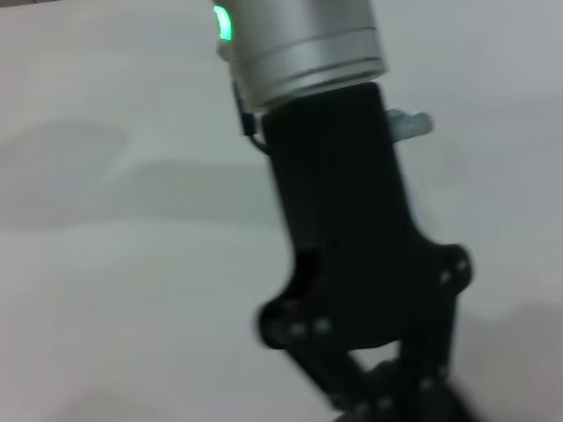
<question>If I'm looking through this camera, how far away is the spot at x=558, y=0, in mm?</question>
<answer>692 millimeters</answer>
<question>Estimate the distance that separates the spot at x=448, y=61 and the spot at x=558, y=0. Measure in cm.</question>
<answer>15.7 centimeters</answer>
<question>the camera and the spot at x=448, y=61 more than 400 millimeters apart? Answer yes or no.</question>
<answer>Yes</answer>
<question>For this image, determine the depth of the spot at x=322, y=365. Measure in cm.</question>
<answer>26.2 centimeters</answer>
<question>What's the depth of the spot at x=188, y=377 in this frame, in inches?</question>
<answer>14.9 inches</answer>
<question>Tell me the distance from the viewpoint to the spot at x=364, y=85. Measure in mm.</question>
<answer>259 millimeters</answer>
